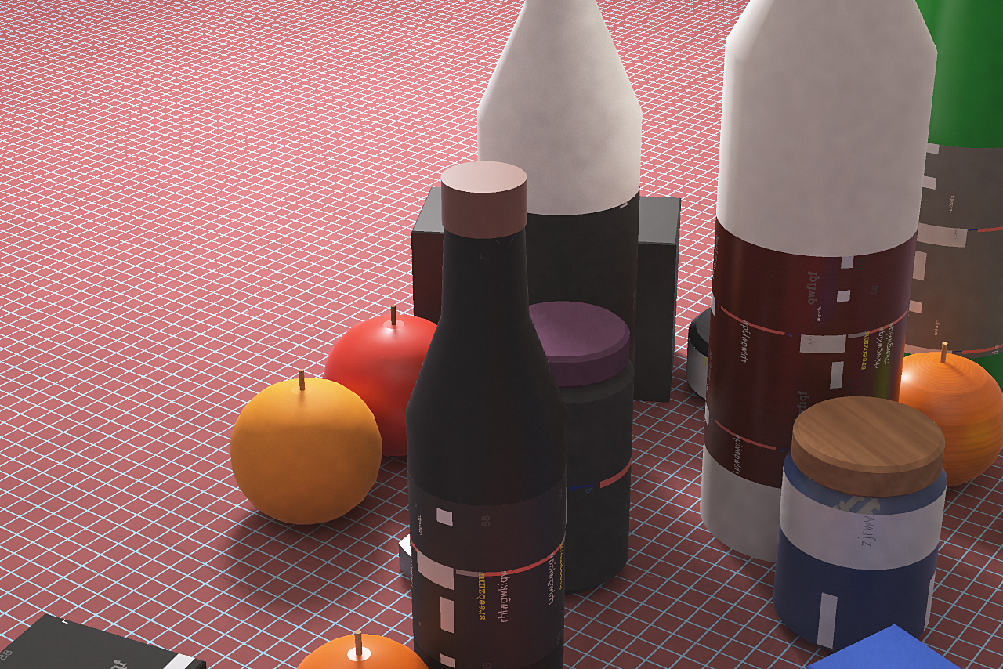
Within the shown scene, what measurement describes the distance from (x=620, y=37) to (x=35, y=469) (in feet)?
2.634

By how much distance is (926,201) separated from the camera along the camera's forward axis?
86.1 cm

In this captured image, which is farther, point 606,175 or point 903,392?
point 903,392

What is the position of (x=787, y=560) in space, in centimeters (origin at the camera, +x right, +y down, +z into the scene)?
(12.1, 9.6, 73.6)

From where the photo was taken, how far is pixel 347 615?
2.511 ft

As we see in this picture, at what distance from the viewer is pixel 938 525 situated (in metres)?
0.720

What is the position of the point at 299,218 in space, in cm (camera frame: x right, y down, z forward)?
(-13.5, -7.7, 116.5)

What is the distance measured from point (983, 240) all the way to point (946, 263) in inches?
0.83

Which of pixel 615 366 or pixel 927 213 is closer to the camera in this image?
pixel 615 366

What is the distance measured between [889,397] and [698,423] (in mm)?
156

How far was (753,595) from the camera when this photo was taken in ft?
2.549

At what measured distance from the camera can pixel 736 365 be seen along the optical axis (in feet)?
2.529

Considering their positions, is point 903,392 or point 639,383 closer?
point 903,392

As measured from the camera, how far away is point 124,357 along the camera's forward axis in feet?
3.236

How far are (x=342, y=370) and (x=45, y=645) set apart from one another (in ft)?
0.720

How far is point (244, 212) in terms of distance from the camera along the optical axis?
117.5cm

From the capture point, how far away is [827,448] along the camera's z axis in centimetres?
70.7
